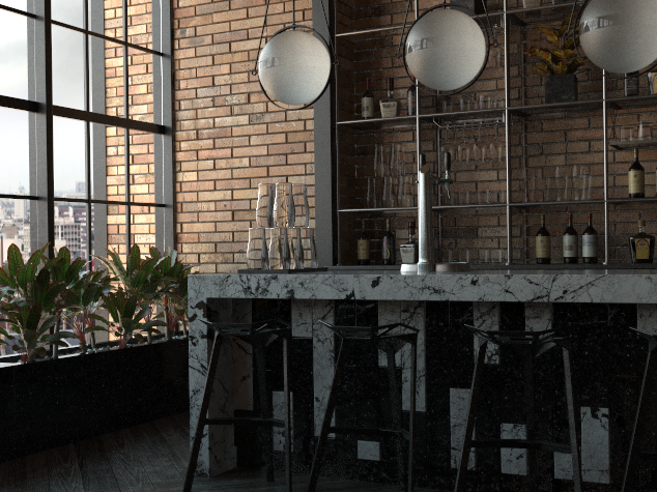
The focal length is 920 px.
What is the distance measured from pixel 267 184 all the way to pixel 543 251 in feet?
6.56

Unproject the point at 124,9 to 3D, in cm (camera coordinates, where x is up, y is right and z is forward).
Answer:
(158, -137, 616)

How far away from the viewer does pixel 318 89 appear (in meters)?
4.19

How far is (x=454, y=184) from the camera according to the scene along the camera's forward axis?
236 inches

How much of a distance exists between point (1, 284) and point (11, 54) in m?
1.43

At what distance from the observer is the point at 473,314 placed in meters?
3.72

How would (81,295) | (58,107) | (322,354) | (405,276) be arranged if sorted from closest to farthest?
(405,276) → (322,354) → (81,295) → (58,107)

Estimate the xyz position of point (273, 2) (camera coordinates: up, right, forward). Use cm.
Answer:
(163, -37, 615)

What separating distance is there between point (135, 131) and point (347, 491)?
3345 mm

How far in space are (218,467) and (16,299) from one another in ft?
4.49

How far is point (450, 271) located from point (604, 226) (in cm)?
200

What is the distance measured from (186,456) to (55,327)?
44.4 inches

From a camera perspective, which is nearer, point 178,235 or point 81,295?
point 81,295

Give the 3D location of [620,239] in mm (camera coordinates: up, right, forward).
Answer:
(37, 1749, 5527)

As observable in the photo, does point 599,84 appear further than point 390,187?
No

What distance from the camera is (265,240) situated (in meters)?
4.28

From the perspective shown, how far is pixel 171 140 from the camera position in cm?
649

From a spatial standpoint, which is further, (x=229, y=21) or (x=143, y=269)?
(x=229, y=21)

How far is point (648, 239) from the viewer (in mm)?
5226

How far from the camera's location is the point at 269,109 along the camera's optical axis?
615 cm

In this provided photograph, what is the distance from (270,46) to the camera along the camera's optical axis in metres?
4.15

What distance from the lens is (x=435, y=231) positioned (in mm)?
5994

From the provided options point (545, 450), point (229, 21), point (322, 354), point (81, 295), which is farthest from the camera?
point (229, 21)
